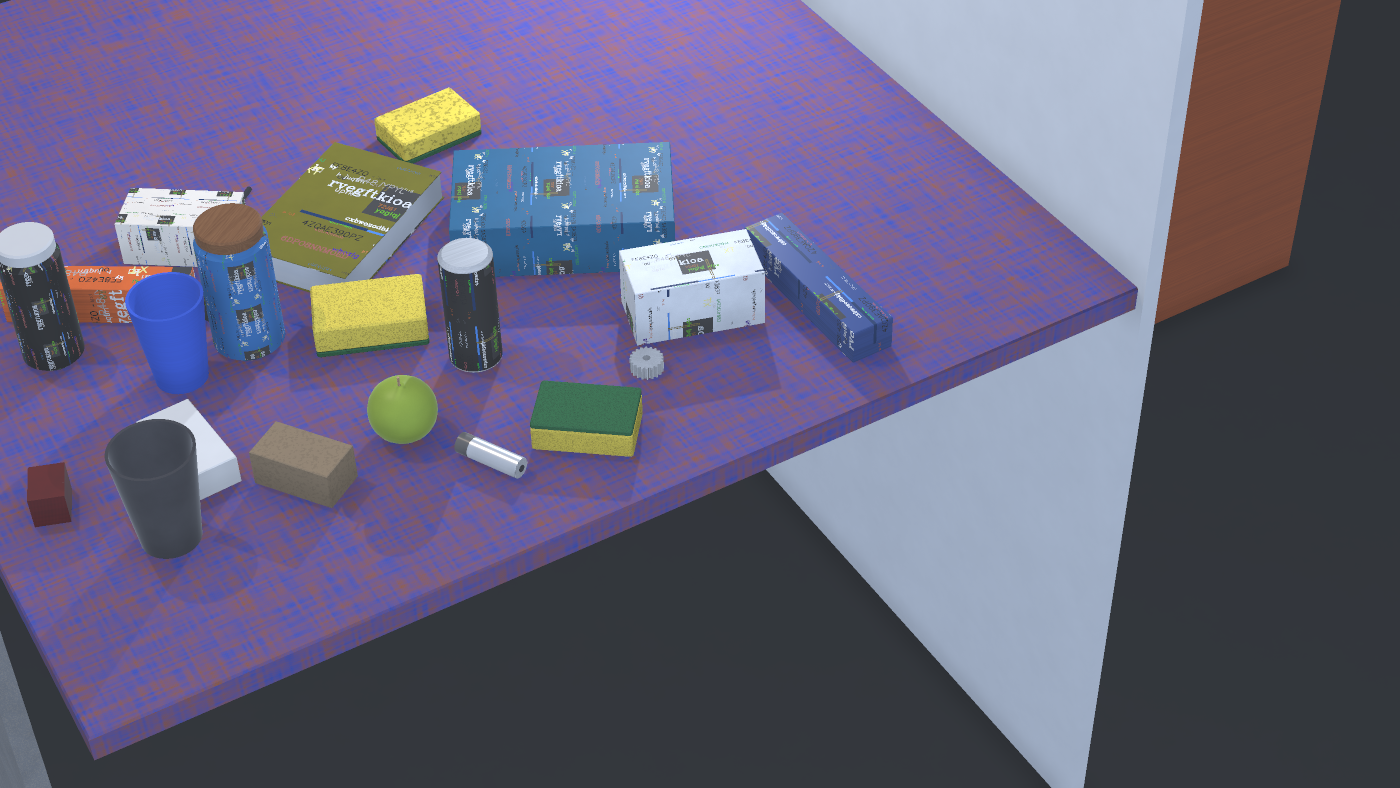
For this image, is the box located at (563, 204) less than 4 feet away from the camera? Reply YES or NO. NO
Given 17 feet, is the can located at (470, 304) nearer the camera than that? Reply YES or NO. YES
what's the real distance the can located at (470, 304) to the box located at (563, 204)
In feet, please. 0.7
From this vantage point, how far off is the battery located at (490, 455) (feet)? 7.1
what is distance of the spot at pixel (281, 752) to the camera
In feet, please. 9.9
